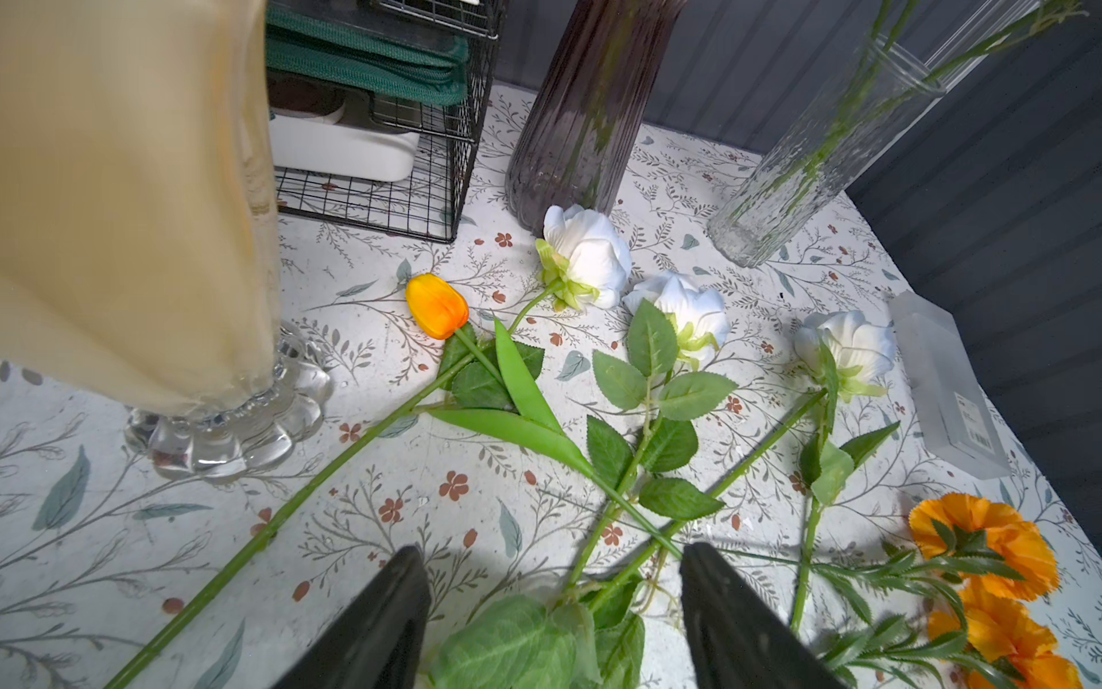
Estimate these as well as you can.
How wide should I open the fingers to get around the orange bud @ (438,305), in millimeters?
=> about 43 millimeters
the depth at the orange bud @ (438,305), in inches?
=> about 10.0 inches
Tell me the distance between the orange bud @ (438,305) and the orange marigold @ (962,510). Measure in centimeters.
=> about 43.3 centimeters
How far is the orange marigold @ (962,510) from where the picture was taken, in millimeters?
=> about 308 millimeters
